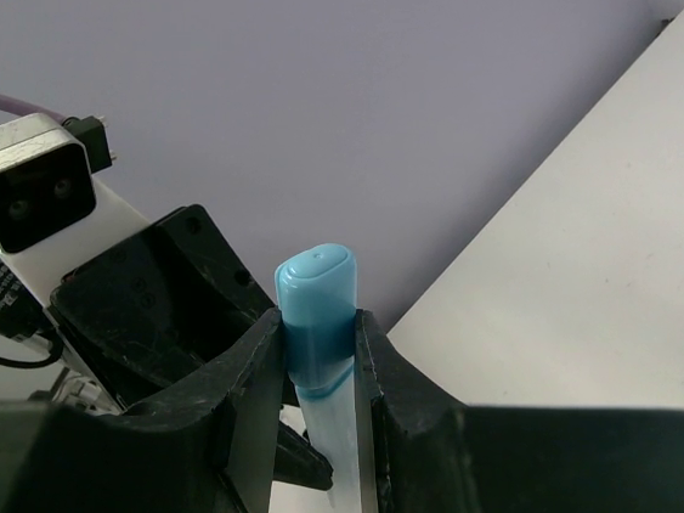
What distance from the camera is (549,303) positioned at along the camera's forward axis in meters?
0.591

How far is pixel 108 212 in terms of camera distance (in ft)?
0.702

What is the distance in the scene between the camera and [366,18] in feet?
2.278

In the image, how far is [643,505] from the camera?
0.030 metres

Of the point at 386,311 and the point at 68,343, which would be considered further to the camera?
the point at 386,311

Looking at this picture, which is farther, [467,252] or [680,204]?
[467,252]

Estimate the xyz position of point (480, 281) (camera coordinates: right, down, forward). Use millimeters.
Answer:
(208, 38, 718)

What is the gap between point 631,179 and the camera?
61.3cm

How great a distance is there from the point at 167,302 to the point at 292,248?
57.3 centimetres

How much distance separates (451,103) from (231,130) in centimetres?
34.8

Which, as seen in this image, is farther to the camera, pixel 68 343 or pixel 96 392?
pixel 96 392

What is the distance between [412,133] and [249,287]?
0.613 m

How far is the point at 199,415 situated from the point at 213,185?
0.684 meters

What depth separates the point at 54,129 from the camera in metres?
0.181

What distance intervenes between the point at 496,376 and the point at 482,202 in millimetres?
346

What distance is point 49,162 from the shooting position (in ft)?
0.586

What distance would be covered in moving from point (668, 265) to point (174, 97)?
64.6cm

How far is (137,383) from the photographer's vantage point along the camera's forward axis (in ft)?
0.623

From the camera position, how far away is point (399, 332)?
31.42 inches

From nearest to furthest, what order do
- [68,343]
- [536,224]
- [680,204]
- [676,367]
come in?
[68,343]
[676,367]
[680,204]
[536,224]

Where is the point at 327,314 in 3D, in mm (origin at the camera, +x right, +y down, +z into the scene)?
(-4, 16, 136)

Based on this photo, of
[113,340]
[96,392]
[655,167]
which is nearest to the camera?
[113,340]

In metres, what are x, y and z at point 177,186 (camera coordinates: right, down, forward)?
(-0.243, -0.104, 0.705)
